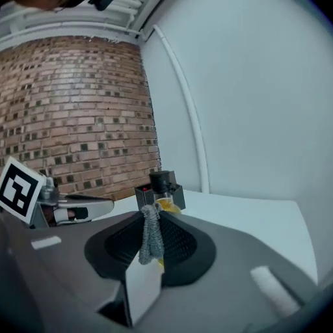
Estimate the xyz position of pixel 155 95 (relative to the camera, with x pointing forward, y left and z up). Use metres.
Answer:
(0.727, 0.084, 0.617)

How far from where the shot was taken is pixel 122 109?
0.618 metres

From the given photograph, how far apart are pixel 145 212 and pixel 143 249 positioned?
0.042m

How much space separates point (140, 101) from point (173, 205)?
0.873 metres

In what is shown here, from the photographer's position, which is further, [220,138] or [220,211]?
[220,138]

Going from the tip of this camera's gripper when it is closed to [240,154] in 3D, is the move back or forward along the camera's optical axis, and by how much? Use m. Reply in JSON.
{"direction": "forward", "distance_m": 0.274}

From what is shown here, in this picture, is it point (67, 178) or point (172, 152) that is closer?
point (67, 178)

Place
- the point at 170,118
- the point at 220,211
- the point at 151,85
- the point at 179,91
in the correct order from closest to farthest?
1. the point at 220,211
2. the point at 179,91
3. the point at 170,118
4. the point at 151,85

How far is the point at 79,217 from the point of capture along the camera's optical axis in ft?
0.339

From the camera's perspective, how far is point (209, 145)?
48.8 centimetres

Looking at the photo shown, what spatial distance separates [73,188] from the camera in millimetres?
419

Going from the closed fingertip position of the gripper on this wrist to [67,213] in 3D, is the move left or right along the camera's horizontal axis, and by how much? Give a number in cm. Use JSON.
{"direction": "left", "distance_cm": 11.6}

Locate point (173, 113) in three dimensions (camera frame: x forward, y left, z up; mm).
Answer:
(620, -58, 361)

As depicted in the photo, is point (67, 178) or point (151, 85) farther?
point (151, 85)

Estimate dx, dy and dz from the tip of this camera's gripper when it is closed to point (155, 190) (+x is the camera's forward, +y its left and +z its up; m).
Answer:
(0.036, -0.006, 0.014)

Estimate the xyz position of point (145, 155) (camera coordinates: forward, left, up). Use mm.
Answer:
(745, 164, 89)

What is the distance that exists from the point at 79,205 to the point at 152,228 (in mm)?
111

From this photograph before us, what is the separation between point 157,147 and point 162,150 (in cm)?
6.3

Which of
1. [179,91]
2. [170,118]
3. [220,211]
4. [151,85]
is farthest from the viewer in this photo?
[151,85]

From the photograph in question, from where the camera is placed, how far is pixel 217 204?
0.383 metres

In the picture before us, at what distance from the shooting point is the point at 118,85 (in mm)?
588

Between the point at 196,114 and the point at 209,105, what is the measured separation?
8.8cm

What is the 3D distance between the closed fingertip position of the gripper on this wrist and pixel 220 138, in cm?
47.1

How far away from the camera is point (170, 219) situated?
0.278ft

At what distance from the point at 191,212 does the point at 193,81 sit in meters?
0.672

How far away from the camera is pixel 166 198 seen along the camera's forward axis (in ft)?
0.470

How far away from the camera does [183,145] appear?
0.613 metres
